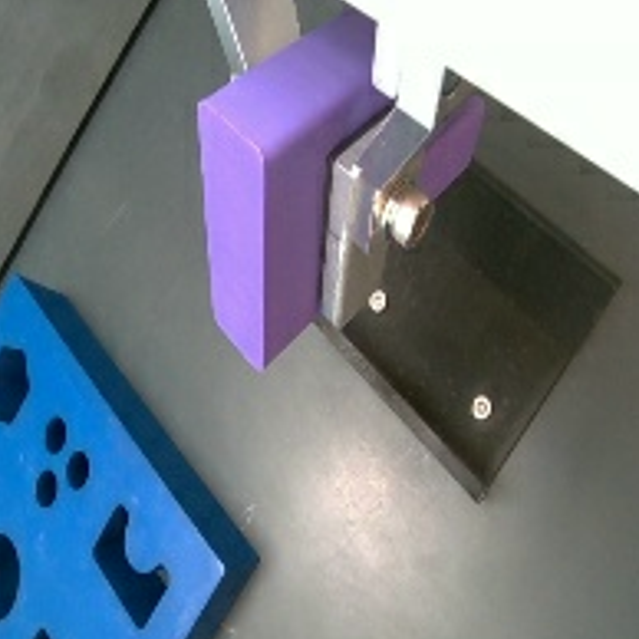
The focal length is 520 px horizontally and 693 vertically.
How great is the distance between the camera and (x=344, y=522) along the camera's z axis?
309mm

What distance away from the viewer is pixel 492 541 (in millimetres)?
285

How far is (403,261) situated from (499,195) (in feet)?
0.205

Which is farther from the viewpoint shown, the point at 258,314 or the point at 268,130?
the point at 258,314

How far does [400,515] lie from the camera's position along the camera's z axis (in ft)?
0.987

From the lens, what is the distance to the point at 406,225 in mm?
119

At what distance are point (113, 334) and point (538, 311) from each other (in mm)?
290

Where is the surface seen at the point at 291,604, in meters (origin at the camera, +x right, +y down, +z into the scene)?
(-0.017, 0.132, 0.309)

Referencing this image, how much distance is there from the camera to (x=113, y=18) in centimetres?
40.8

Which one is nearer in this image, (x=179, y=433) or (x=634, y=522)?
(x=634, y=522)

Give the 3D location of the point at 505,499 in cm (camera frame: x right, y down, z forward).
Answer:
(10.2, 7.4, 28.7)

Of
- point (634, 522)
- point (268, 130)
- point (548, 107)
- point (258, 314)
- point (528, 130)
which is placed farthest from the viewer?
point (528, 130)

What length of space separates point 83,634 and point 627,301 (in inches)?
13.40

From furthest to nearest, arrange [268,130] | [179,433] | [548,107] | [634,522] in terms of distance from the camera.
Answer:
[179,433]
[634,522]
[268,130]
[548,107]

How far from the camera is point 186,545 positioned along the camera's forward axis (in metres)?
0.282

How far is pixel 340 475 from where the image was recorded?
0.315 meters

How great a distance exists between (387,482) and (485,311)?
0.093 m

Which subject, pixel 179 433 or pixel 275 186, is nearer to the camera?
pixel 275 186

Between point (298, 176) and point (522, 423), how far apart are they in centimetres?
21.4

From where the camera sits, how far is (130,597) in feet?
0.972

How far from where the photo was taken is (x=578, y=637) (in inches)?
10.47

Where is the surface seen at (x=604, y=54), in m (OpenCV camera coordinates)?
(0.034, -0.024, 0.067)

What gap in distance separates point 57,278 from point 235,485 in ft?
0.672
